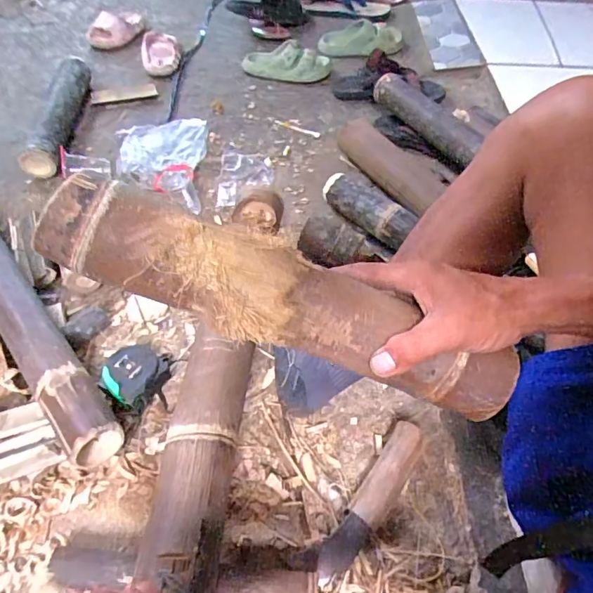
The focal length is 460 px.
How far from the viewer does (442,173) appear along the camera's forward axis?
0.930 meters

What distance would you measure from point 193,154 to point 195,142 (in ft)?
0.085

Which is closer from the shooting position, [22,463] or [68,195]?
[68,195]

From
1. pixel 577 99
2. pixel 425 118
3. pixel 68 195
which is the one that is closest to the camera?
pixel 68 195

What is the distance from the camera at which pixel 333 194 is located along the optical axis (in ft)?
2.697

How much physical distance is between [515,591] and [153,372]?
49.5cm

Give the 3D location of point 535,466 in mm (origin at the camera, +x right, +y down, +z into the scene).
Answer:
(225, 160, 433)

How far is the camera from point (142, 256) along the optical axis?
0.976 ft

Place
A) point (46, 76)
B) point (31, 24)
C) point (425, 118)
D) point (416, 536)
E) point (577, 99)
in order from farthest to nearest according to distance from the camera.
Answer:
point (31, 24) > point (46, 76) > point (425, 118) > point (416, 536) > point (577, 99)

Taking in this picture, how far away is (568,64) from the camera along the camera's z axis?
1130 mm

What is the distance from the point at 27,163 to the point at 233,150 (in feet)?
1.259

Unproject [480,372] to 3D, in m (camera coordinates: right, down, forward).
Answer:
(0.138, 0.057, 0.345)

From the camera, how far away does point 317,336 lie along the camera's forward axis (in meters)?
0.325

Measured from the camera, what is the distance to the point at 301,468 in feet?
1.905

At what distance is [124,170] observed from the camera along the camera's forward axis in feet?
2.882

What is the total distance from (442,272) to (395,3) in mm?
1293

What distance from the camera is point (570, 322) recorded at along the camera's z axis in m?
0.327

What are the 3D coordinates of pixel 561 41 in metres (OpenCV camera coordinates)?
(0.654, -0.632, 1.139)

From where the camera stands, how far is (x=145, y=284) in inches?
12.11

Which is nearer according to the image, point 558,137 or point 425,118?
point 558,137

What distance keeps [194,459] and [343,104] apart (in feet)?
2.910

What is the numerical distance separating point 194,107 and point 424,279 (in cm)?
91.6

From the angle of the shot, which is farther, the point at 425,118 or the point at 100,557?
the point at 425,118
